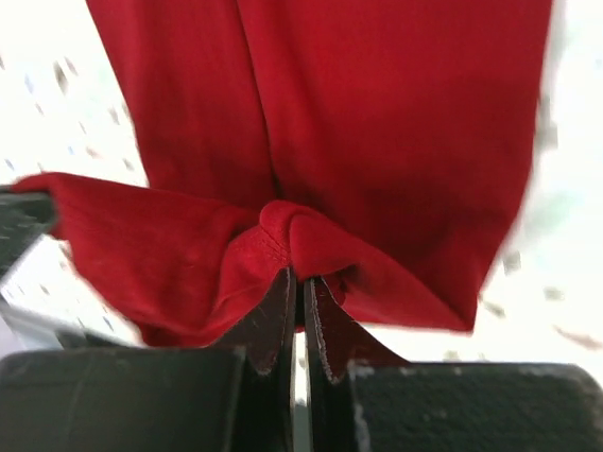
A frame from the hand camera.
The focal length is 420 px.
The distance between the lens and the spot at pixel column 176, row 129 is 24.9 centimetres.
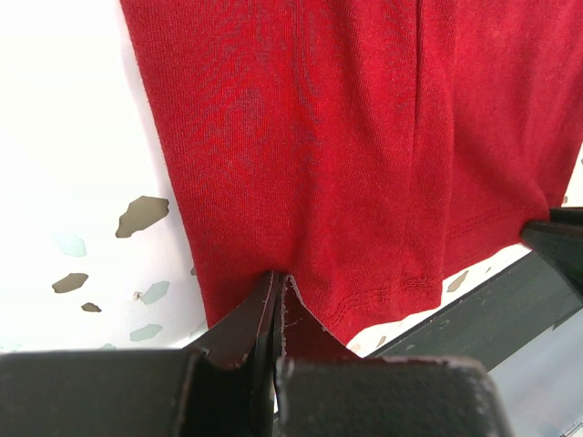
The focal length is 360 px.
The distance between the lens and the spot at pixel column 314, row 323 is 9.1 centimetres.
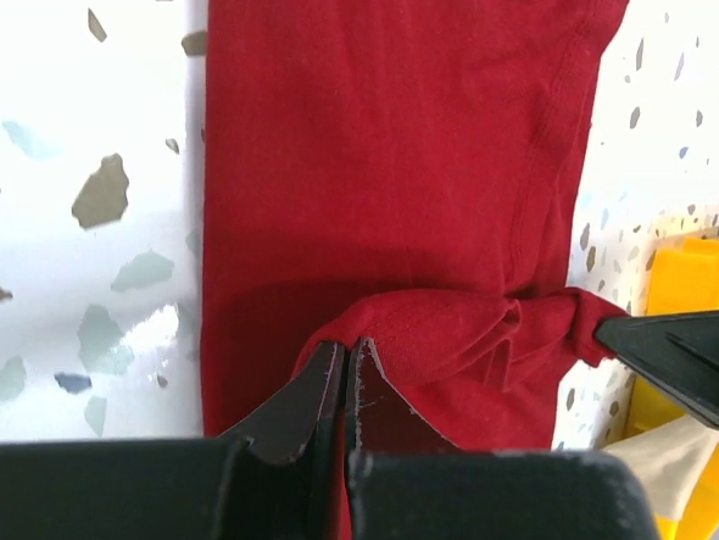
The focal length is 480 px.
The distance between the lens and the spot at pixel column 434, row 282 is 23.6 centimetres.
